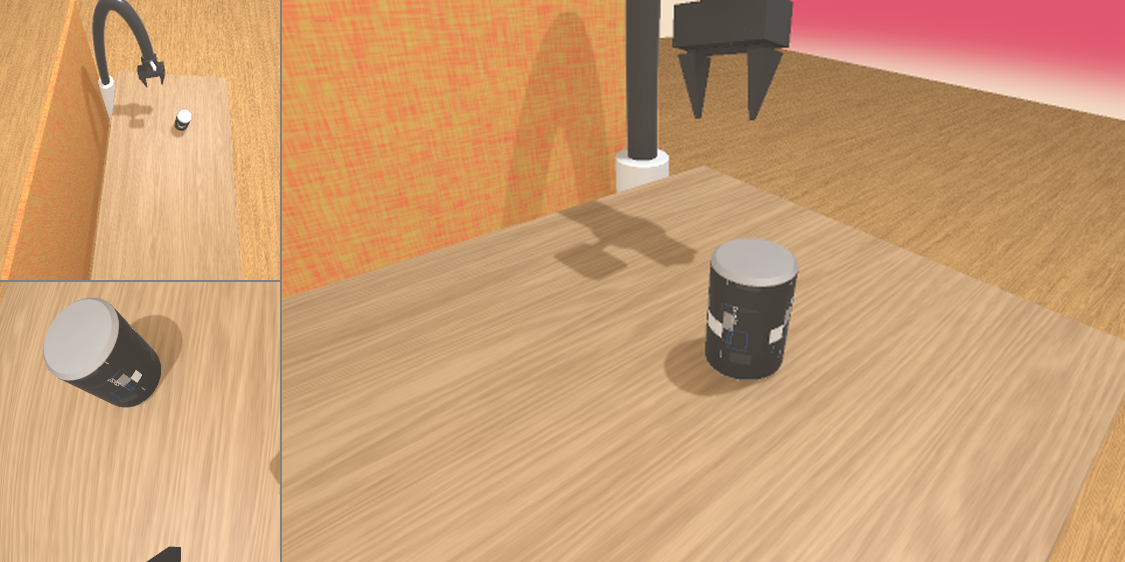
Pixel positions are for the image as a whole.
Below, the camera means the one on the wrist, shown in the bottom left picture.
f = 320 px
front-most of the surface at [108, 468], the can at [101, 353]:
the can at [101, 353]
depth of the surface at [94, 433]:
35.6 cm
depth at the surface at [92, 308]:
25.0 cm
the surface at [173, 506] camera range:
30.6 cm
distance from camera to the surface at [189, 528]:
29.6 cm
